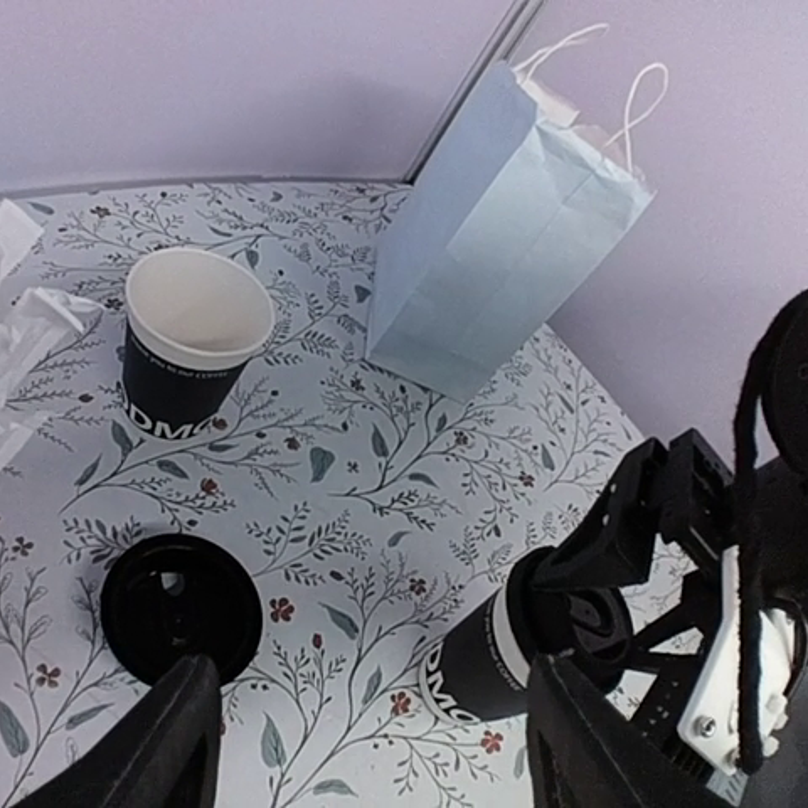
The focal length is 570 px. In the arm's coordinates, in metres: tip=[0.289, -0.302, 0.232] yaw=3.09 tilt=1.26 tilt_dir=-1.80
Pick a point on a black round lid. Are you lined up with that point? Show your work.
Black round lid: at (177, 596)
Spot straight below the gripper: (168, 770)
Offset right in the picture ≈ -0.010 m
Offset up in the picture ≈ 0.098 m
Picture right, in the arm's axes = (cos(yaw), sin(yaw)) = (cos(3.09), sin(3.09)) = (-0.999, 0.052)
Picture up, in the arm's axes = (-sin(yaw), cos(yaw)) = (-0.052, -0.999)
Move = offset right × picture right + offset up × picture up = -0.010 × (-0.999, 0.052) + 0.098 × (-0.052, -0.999) = (0.005, -0.098) m
Goal = tip + move = (0.289, -0.302) + (0.005, -0.098) = (0.294, -0.400) m
Length of the move = √(0.005² + (-0.098)²) = 0.098 m
Lined up (within 0.02 m)? 0.098 ≥ 0.02, so no
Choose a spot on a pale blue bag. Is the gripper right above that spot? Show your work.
Pale blue bag: at (524, 197)
Spot straight below the gripper: (168, 770)
Offset right in the picture ≈ 0.133 m
Offset up in the picture ≈ 0.347 m
Picture right, in the arm's axes = (cos(yaw), sin(yaw)) = (cos(3.09), sin(3.09)) = (-0.999, 0.052)
Picture up, in the arm's axes = (-sin(yaw), cos(yaw)) = (-0.052, -0.999)
Move = offset right × picture right + offset up × picture up = 0.133 × (-0.999, 0.052) + 0.347 × (-0.052, -0.999) = (-0.151, -0.340) m
Goal = tip + move = (0.289, -0.302) + (-0.151, -0.340) = (0.138, -0.642) m
Length of the move = √((-0.151)² + (-0.340)²) = 0.372 m
Lined up (within 0.02 m)? 0.372 ≥ 0.02, so no
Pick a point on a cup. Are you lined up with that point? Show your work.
Cup: at (199, 310)
Spot straight below the gripper: (168, 770)
Offset right in the picture ≈ -0.046 m, ignoring height (the point only appears right of the landing spot because of the viewpoint)
Offset up in the picture ≈ 0.255 m
Picture right, in the arm's axes = (cos(yaw), sin(yaw)) = (cos(3.09), sin(3.09)) = (-0.999, 0.052)
Picture up, in the arm's axes = (-sin(yaw), cos(yaw)) = (-0.052, -0.999)
Move = offset right × picture right + offset up × picture up = -0.046 × (-0.999, 0.052) + 0.255 × (-0.052, -0.999) = (0.033, -0.257) m
Goal = tip + move = (0.289, -0.302) + (0.033, -0.257) = (0.322, -0.559) m
Length of the move = √(0.033² + (-0.257)²) = 0.259 m
Lined up (within 0.02 m)? 0.259 ≥ 0.02, so no
